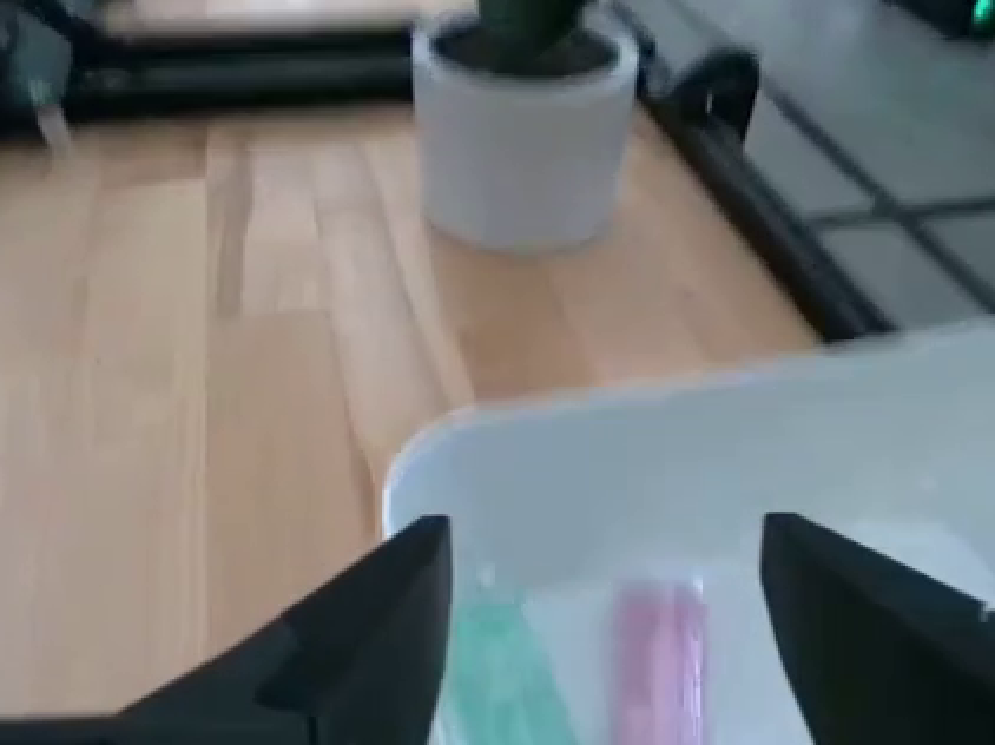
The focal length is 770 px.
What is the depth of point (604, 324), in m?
0.32
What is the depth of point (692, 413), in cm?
18.1
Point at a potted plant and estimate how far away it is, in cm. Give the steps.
Pixel: (522, 69)
Edge pixels: (418, 126), (628, 126)
Span in pixels = 628 - 418 = 210 px
Real span ≈ 8.9 cm
Depth = focal length * real span / span in pixels = 770 * 8.9 / 210 = 32.6 cm
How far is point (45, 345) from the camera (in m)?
0.29
